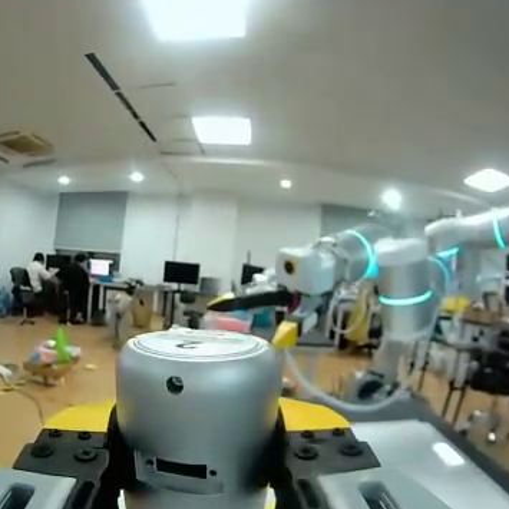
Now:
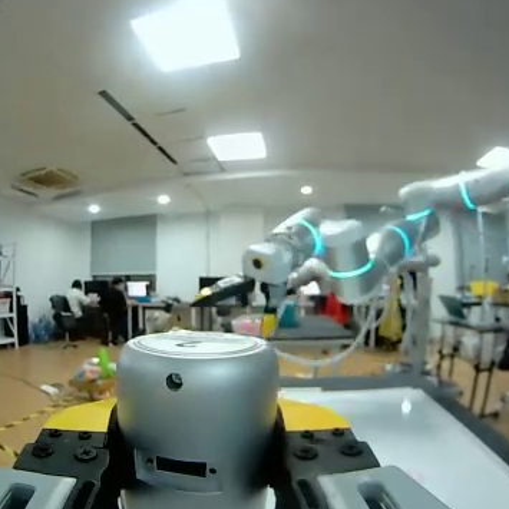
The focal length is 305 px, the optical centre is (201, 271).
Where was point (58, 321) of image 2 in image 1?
[16, 295]
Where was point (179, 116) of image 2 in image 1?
[167, 91]
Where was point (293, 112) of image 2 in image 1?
[287, 102]
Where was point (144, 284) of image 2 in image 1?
[107, 263]
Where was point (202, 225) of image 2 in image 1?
[173, 208]
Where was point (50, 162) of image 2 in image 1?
[25, 127]
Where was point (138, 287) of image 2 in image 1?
[101, 265]
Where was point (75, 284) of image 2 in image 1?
[37, 257]
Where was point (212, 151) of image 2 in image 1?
[195, 132]
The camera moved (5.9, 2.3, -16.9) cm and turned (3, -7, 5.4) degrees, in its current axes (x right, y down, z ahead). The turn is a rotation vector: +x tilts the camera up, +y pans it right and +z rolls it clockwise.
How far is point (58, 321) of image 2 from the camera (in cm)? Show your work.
Match in image 1: (16, 295)
Lens distortion: too large to triangulate
Depth: about 478.3 cm
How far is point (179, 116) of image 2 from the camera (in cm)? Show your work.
Match in image 1: (167, 91)
Lens distortion: too large to triangulate
Depth: about 267.0 cm
